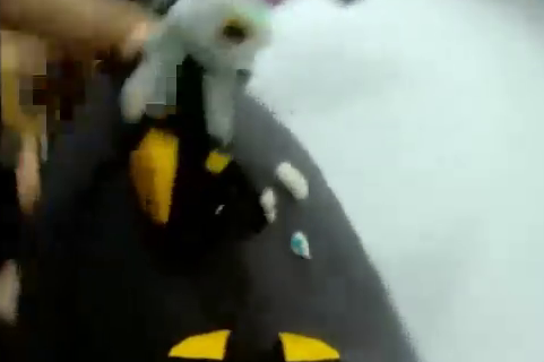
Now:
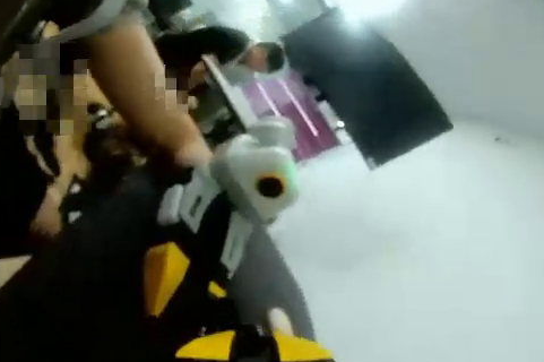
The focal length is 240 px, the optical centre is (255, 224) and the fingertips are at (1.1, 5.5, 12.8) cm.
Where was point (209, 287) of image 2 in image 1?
[208, 163]
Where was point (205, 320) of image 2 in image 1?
[220, 200]
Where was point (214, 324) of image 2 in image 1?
[229, 205]
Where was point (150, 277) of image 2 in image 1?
[142, 181]
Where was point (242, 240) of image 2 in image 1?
[223, 102]
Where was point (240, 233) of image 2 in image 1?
[218, 96]
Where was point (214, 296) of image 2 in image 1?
[216, 171]
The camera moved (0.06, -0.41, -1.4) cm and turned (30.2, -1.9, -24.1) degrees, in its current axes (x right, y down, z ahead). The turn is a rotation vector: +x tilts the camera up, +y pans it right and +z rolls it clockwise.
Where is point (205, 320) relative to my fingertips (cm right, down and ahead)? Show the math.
Match in image 1: (220, 200)
Lens distortion: too large to triangulate
Depth ≈ 14.7 cm
Right of the camera ≈ -3.3 cm
Down from the camera ≈ 6.4 cm
Offset = (right, down, depth) − fingertips = (-3.3, 6.4, 14.7) − (1.1, 5.5, 12.8) = (-4.4, 0.9, 1.9) cm
If I closed now, would that point be between the fingertips? no
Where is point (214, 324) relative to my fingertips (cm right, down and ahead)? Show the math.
Match in image 1: (229, 205)
Lens distortion: too large to triangulate
Depth ≈ 14.6 cm
Right of the camera ≈ -2.7 cm
Down from the camera ≈ 6.6 cm
Offset = (right, down, depth) − fingertips = (-2.7, 6.6, 14.6) − (1.1, 5.5, 12.8) = (-3.8, 1.1, 1.8) cm
If I closed now, would that point be between the fingertips? no
